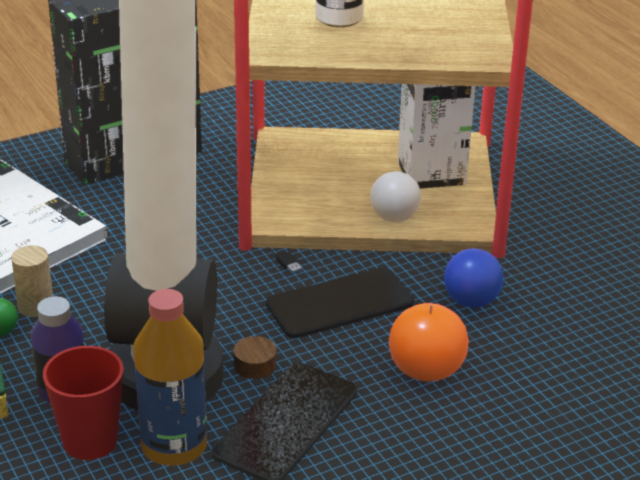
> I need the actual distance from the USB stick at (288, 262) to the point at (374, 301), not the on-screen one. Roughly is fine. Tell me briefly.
Looks like 0.1m.
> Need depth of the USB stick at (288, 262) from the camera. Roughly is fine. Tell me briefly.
The camera is 1.6m from the USB stick at (288, 262).
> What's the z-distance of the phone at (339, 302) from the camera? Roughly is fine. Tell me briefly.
About 1.5m from the camera.
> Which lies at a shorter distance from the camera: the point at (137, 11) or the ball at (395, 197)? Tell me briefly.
The point at (137, 11) is closest.
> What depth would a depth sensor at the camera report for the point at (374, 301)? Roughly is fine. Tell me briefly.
Roughly 1.5m.
